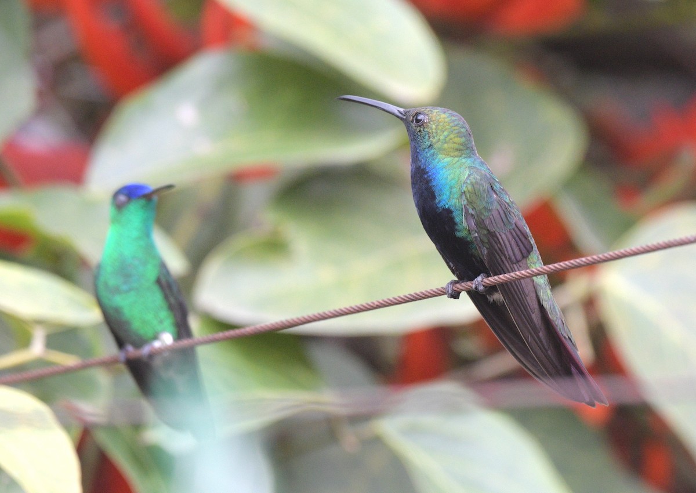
Query: Tell me whether the hummingbird at (x=488, y=248) is closer to the camera than the green leaf at (x=233, y=121).
Result: Yes
Query: Work out how far the spot at pixel (x=106, y=159) is from the camera's viewpoint. [inches] Reply in plain English.
Result: Roughly 21.2 inches.
Query: How far does the camera sit from the spot at pixel (x=387, y=4) in inches? Reply in plain English.
Result: Roughly 20.7 inches from the viewpoint.
Query: Are the camera and the spot at pixel (x=55, y=260) separated by more than 10 inches?
Result: Yes
Query: If I drew a straight line from the green leaf at (x=233, y=121) to the spot at pixel (x=387, y=4), how long would it be in inches? Reply in plain English.
Result: That's roughly 3.6 inches.
